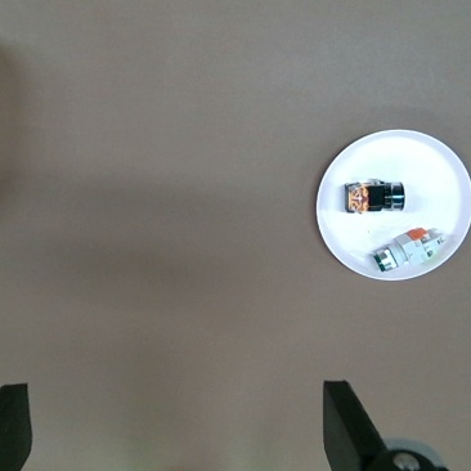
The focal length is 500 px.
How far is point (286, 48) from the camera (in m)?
0.60
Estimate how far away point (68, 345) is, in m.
0.70
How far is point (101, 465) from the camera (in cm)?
72.7
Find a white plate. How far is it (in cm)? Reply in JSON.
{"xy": [399, 156], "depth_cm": 60.1}
